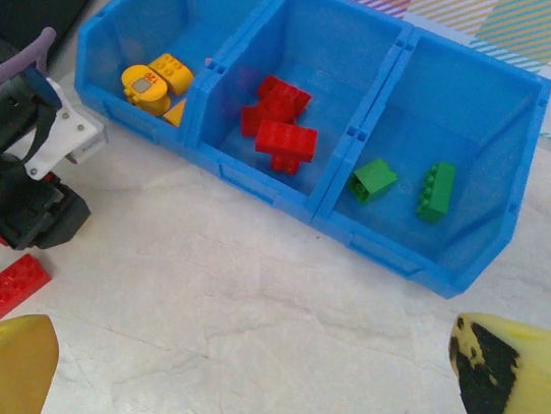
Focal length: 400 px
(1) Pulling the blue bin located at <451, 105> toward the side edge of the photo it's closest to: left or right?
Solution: Right.
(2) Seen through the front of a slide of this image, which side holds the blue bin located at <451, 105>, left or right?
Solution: Right.
